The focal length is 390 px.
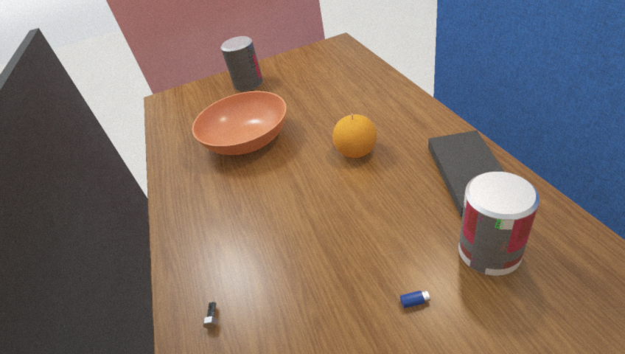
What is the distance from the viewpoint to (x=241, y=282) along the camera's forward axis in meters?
0.529

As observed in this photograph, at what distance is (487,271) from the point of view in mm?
466

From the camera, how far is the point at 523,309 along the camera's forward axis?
0.436 meters

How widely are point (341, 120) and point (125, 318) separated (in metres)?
0.559

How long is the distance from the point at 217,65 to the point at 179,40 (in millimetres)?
139

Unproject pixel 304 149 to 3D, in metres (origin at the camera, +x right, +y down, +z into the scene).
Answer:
(-0.015, -0.052, 0.728)

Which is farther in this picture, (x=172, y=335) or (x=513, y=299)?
(x=172, y=335)

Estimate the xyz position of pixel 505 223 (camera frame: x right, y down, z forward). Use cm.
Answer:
(20.3, 4.9, 40.6)

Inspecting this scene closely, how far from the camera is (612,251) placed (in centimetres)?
46.9

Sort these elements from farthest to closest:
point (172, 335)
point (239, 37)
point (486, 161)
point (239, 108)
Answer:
point (239, 37), point (239, 108), point (486, 161), point (172, 335)

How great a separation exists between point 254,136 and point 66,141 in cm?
38.1

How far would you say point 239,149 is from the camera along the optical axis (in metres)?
0.692

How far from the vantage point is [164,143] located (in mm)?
828

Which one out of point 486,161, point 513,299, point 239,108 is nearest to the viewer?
point 513,299

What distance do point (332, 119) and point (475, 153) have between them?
0.291 m

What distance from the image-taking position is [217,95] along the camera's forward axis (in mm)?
951

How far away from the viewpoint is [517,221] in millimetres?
403

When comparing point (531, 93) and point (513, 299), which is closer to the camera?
point (513, 299)

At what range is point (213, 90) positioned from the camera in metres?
0.976

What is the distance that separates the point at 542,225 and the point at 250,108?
0.576 metres

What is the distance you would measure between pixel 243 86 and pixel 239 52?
0.084m

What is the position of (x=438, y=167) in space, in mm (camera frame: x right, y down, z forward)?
(202, -16, 623)
